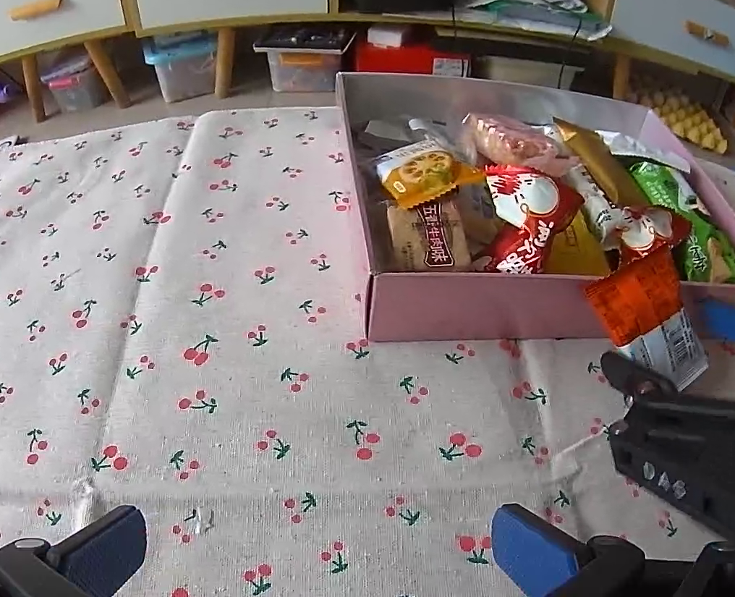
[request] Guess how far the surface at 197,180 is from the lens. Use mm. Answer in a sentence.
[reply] The camera sees the surface at 197,180 at a depth of 339 millimetres.
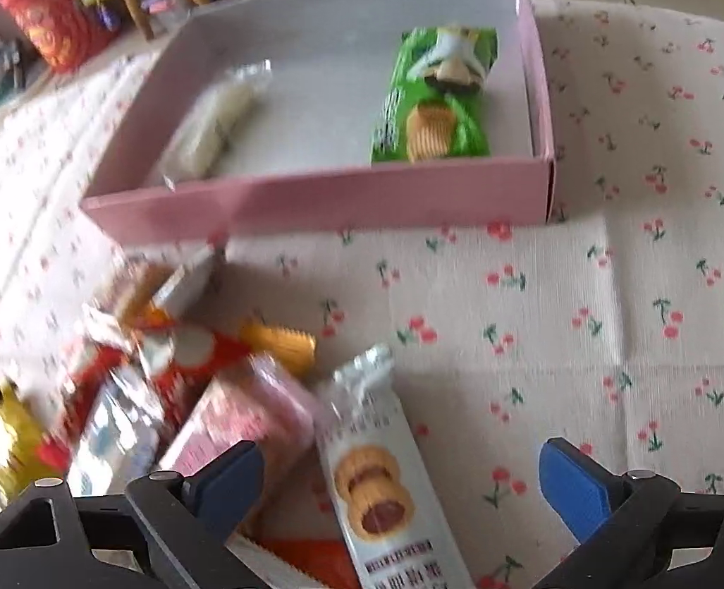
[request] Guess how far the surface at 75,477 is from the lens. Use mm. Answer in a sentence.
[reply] The camera sees the surface at 75,477 at a depth of 203 millimetres.
